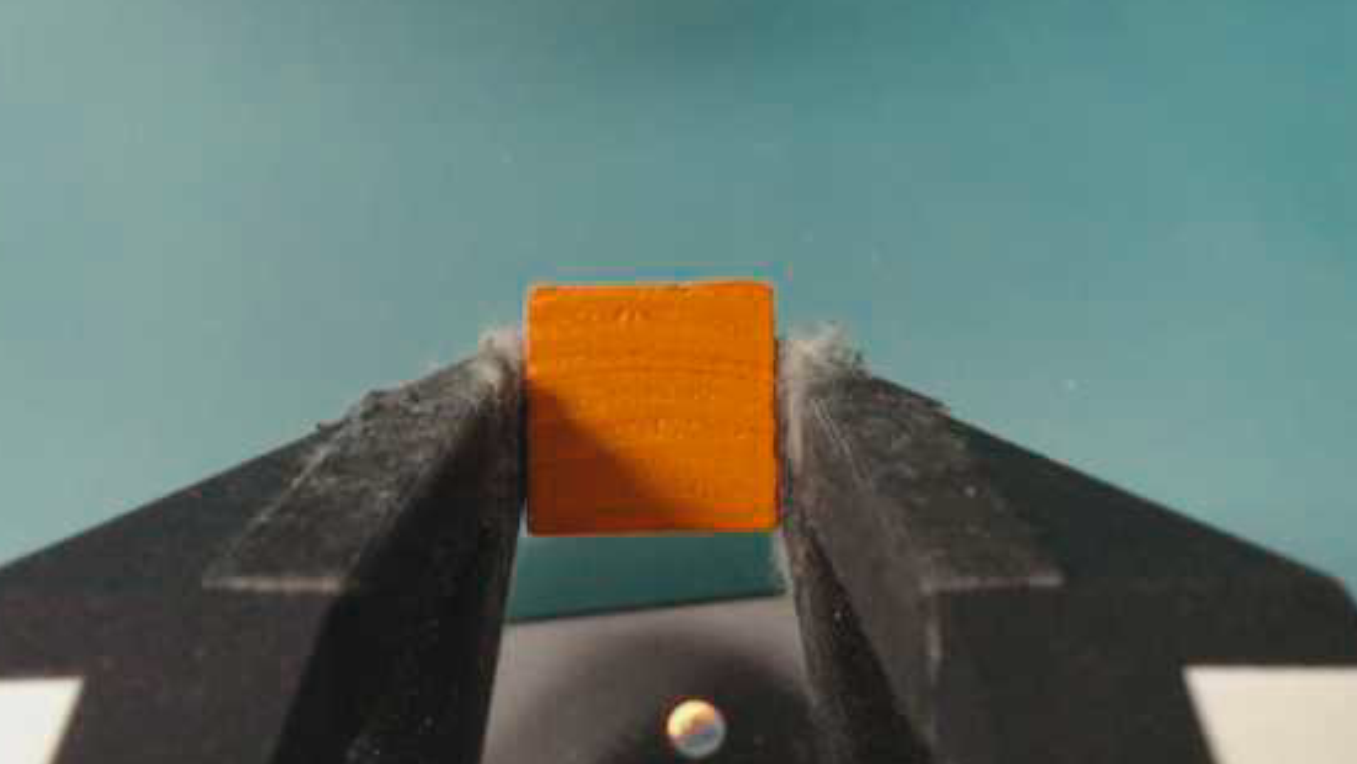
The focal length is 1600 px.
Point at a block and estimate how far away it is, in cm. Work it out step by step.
Pixel: (653, 407)
Endpoints: (526, 413), (777, 405)
Size in pixels = √((777 - 526)² + (413 - 405)²) = 251 px
Physical size ≈ 2.2 cm
Depth = focal length · physical size / size in pixels = 1600 · 2.2 / 251 = 14.0 cm
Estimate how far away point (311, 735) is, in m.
0.083
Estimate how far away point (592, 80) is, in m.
0.334
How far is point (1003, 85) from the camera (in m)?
0.334
